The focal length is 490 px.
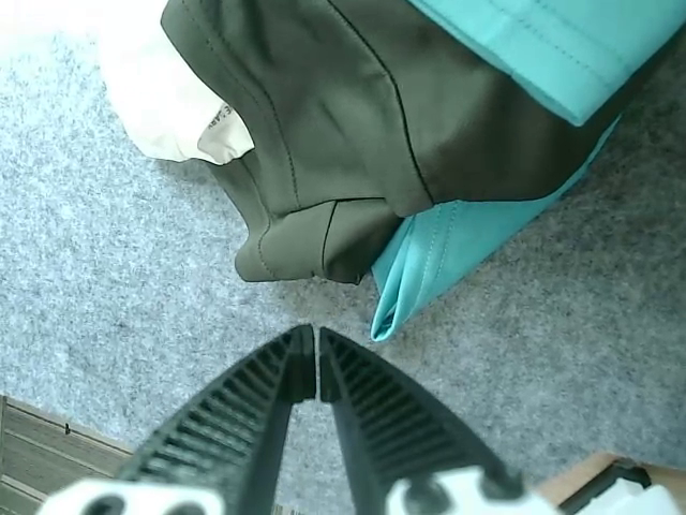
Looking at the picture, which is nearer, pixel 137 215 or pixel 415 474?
pixel 415 474

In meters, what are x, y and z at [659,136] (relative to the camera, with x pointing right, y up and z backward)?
(0.121, 0.043, -0.181)

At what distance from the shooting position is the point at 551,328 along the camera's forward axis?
199mm

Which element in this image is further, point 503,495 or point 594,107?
point 594,107

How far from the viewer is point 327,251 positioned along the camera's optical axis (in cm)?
18.9

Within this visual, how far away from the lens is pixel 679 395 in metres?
0.189

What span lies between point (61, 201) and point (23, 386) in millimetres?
116

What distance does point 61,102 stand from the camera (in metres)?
0.256

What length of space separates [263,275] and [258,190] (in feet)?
0.130

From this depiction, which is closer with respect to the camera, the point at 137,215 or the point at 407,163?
the point at 407,163

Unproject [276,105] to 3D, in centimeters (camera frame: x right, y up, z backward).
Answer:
(-2.1, 5.6, -18.4)

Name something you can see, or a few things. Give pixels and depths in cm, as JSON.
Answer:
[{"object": "dark shirt", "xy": [354, 130], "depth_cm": 17.0}, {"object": "cream shirt", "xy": [151, 86], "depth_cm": 19.7}, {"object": "teal shirt", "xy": [428, 269], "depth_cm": 19.0}]

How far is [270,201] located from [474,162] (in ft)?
0.302

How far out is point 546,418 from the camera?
20.2 cm

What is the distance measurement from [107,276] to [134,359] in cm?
4.8

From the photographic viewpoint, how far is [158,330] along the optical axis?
0.259 metres

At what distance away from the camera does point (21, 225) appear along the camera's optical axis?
0.898 ft

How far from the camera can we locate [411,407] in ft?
0.323
